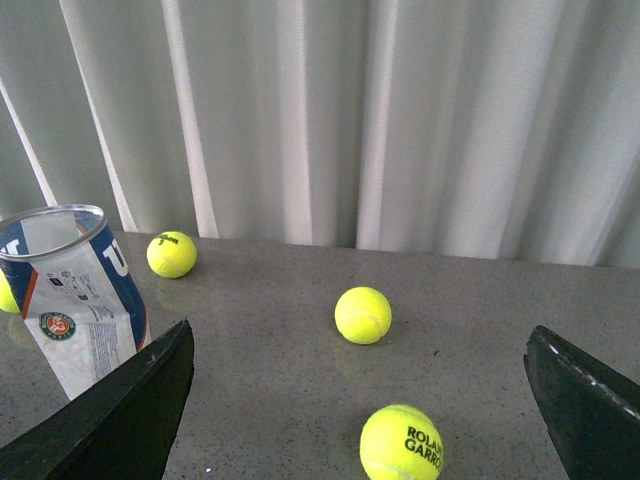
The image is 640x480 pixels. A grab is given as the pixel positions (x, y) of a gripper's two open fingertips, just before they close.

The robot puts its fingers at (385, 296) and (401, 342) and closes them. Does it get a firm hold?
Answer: No

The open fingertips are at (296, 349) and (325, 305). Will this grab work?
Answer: No

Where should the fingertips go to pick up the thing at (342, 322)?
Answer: [[326, 318], [397, 311]]

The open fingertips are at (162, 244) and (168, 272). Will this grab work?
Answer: Yes

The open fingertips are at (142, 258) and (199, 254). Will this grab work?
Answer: Yes

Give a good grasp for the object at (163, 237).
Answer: [[140, 263], [203, 249]]

